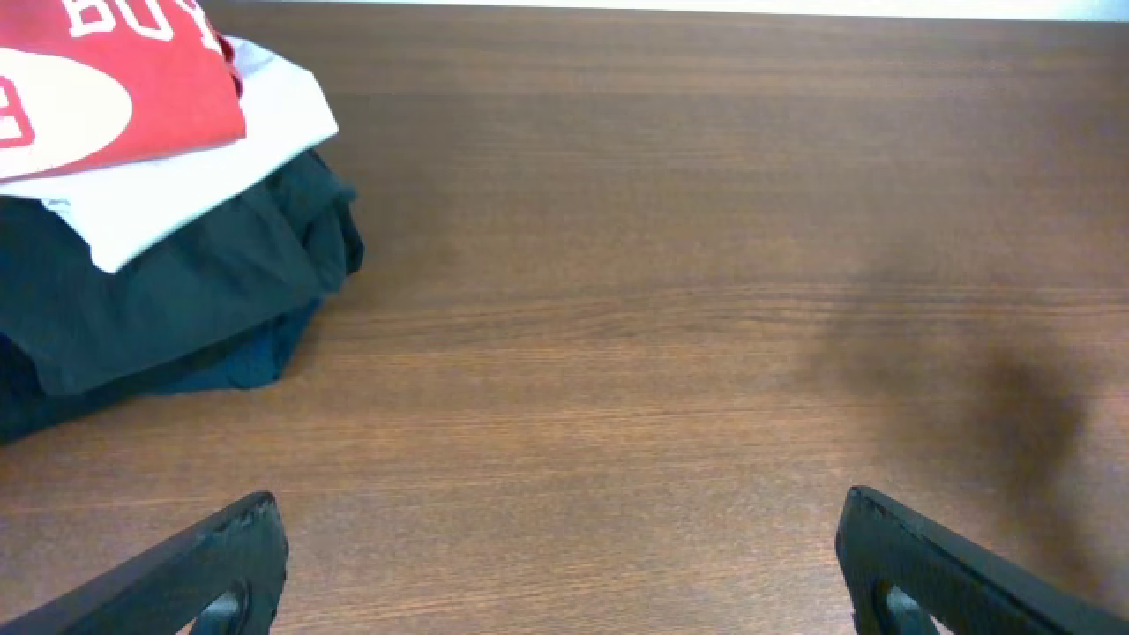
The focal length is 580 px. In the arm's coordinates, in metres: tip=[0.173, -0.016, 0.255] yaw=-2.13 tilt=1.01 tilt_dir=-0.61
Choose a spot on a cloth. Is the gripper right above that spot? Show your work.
Cloth: at (127, 203)
Where the gripper would land: (523, 623)
Gap right in the image ≈ -0.204 m
Gap up in the image ≈ 0.169 m
Image right, in the arm's axes = (cos(yaw), sin(yaw)) = (cos(-2.13), sin(-2.13)) = (-0.531, -0.848)
Image up, in the arm's axes = (-sin(yaw), cos(yaw)) = (0.848, -0.531)
Move = gap right × image right + gap up × image up = -0.204 × (-0.531, -0.848) + 0.169 × (0.848, -0.531) = (0.252, 0.083) m
Goal = tip + move = (0.173, -0.016) + (0.252, 0.083) = (0.425, 0.067) m
Length of the move = √(0.252² + 0.083²) = 0.265 m
Lined up (within 0.02 m)? 0.265 ≥ 0.02, so no
